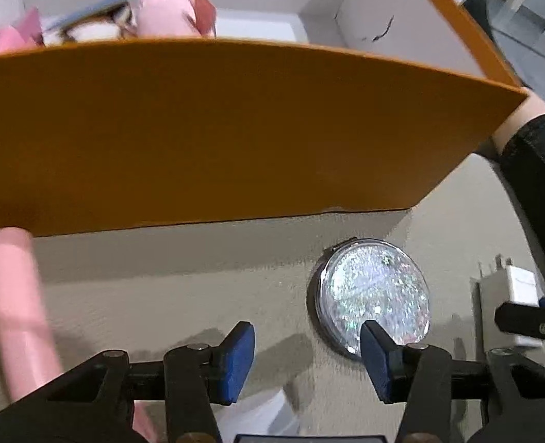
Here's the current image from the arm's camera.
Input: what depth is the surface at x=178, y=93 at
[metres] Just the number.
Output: 0.116
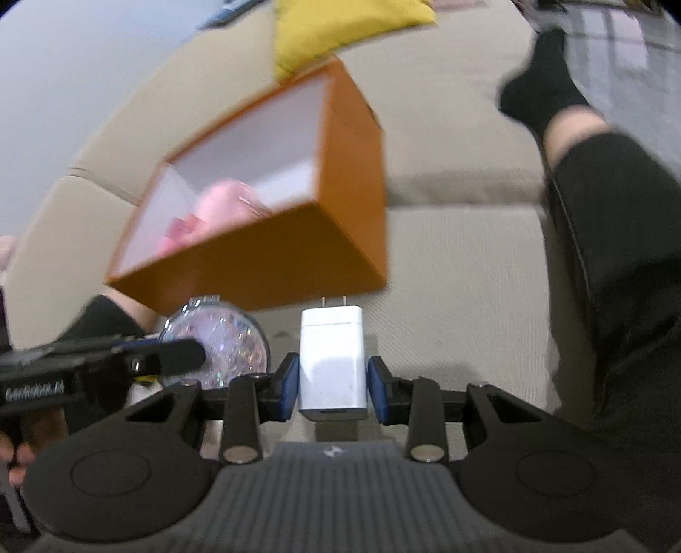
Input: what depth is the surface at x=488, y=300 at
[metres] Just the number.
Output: 0.219
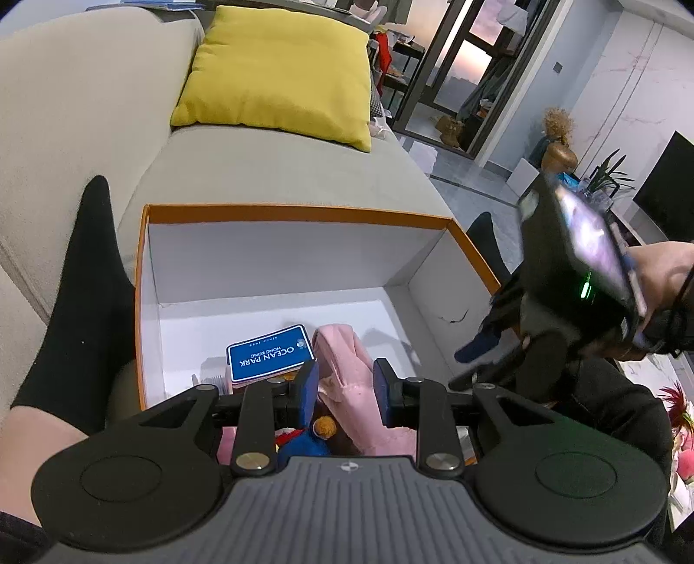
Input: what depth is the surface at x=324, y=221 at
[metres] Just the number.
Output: 0.250
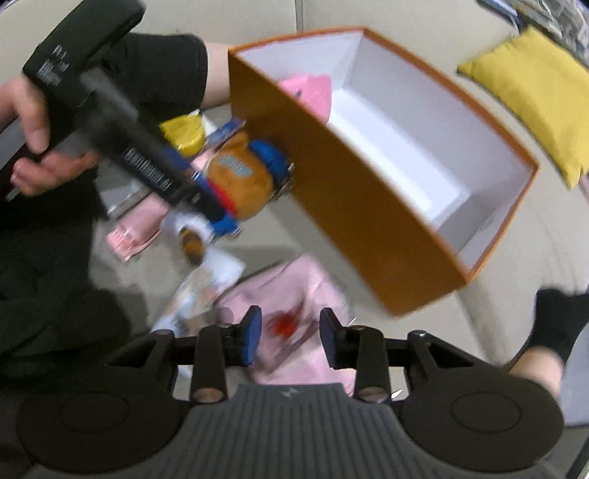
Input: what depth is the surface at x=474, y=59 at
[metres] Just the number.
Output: 0.521
